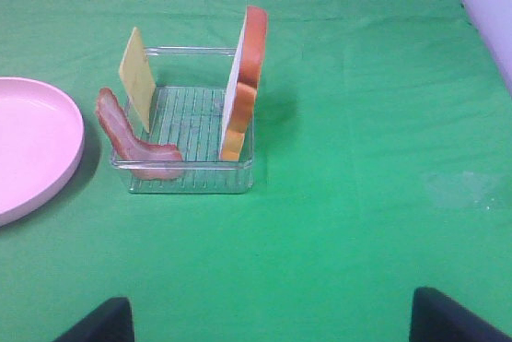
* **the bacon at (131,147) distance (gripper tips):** 14 inches
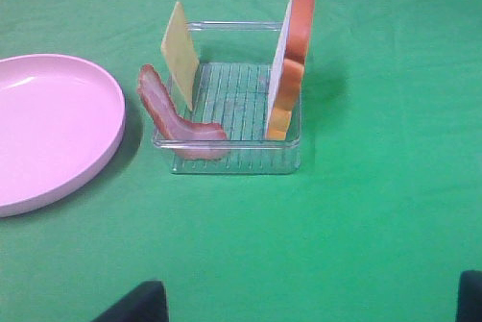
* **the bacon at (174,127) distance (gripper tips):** 14 inches
